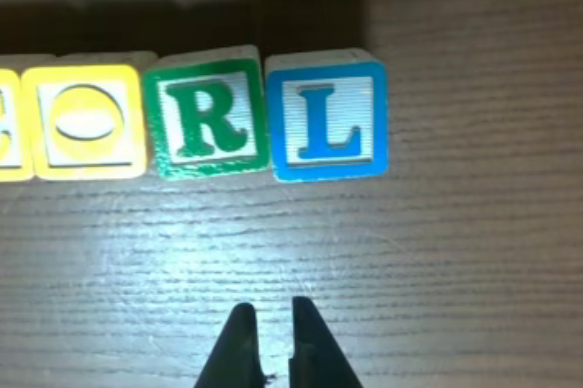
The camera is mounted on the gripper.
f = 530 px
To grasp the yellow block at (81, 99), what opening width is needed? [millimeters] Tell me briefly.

The yellow block at (81, 99): about 30 mm.

